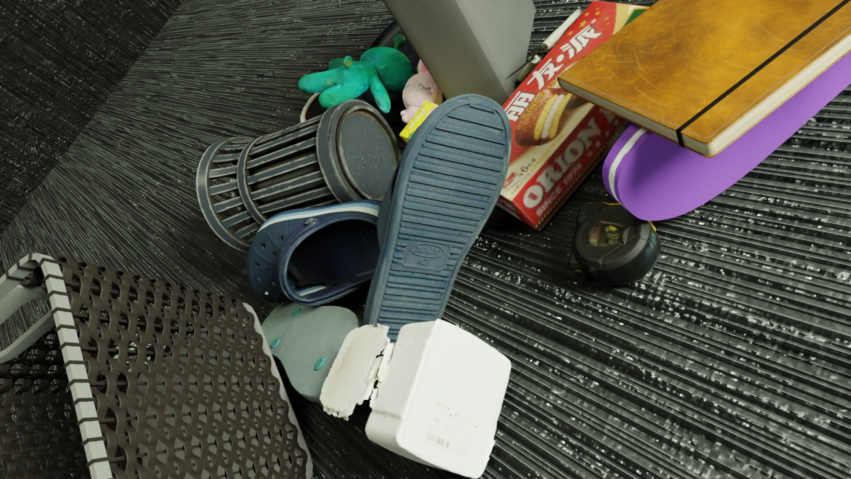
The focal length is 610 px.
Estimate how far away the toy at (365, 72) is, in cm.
83.0
